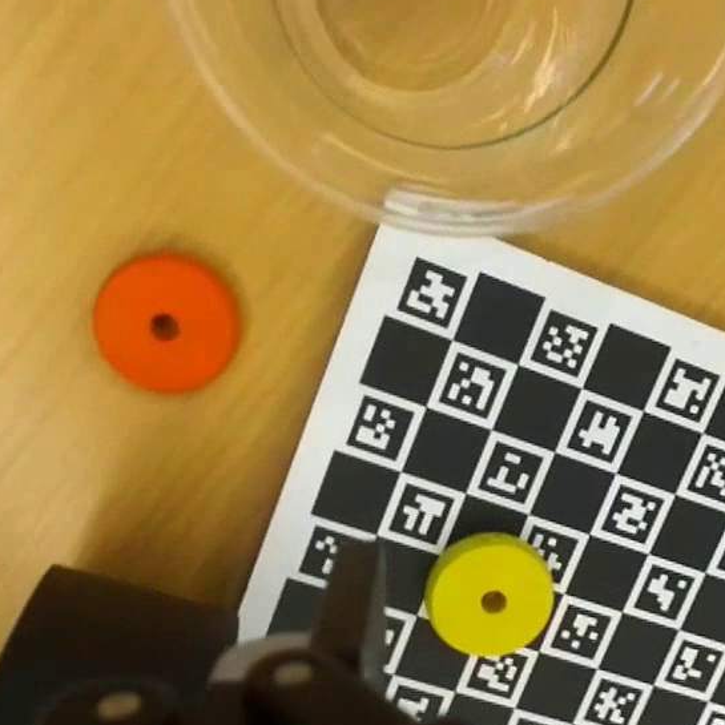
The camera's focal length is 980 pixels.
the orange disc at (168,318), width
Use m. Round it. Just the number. 0.04
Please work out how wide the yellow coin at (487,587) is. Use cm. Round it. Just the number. 4
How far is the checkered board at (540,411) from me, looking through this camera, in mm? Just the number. 277
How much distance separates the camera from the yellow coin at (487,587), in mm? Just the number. 279
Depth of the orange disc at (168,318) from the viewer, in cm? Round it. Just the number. 26
